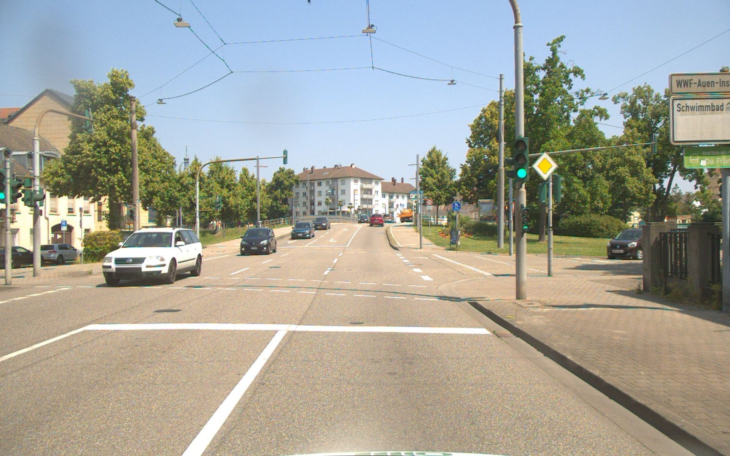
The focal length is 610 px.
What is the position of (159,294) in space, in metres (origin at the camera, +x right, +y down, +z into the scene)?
(-4.78, 1.52, 13.89)

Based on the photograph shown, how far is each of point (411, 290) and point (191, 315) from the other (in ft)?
20.1

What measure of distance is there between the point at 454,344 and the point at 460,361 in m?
1.09

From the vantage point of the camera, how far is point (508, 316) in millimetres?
10105

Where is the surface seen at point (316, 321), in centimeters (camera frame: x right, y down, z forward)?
(-89, 151, 1002)

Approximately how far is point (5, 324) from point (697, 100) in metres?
86.9

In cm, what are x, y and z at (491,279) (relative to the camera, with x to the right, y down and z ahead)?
(364, 160, 1858)

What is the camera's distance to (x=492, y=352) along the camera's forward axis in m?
7.70

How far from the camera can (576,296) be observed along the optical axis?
13.2m

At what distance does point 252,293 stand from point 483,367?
8.03m

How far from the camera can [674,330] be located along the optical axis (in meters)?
8.65

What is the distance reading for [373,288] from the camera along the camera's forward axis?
15.4 metres

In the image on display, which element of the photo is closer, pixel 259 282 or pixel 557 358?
pixel 557 358

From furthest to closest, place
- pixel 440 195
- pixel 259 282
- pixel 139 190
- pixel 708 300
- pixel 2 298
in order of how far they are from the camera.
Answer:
pixel 440 195
pixel 139 190
pixel 259 282
pixel 2 298
pixel 708 300

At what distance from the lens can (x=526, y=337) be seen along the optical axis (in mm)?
8726

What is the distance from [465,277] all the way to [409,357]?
12693 millimetres

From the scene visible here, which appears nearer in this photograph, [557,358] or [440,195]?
[557,358]

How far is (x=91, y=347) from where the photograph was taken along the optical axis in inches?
304

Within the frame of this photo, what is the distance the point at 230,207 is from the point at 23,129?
20.5 m

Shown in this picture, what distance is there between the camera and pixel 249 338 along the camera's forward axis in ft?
27.4

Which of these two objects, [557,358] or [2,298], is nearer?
[557,358]

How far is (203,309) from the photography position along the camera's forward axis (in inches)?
441

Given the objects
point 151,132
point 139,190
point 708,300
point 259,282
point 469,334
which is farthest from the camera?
point 151,132
